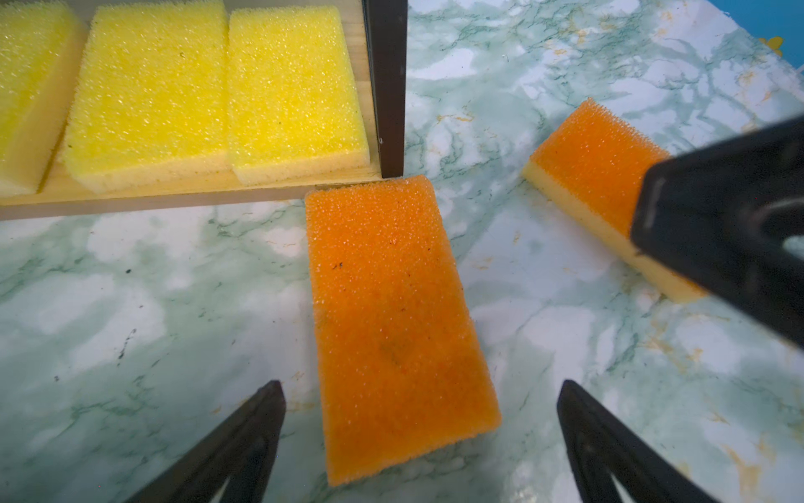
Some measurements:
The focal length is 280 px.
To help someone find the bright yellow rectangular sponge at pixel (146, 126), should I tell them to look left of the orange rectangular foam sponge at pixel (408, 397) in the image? Yes
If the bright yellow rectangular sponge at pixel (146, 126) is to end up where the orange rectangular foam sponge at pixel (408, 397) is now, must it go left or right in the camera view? Right
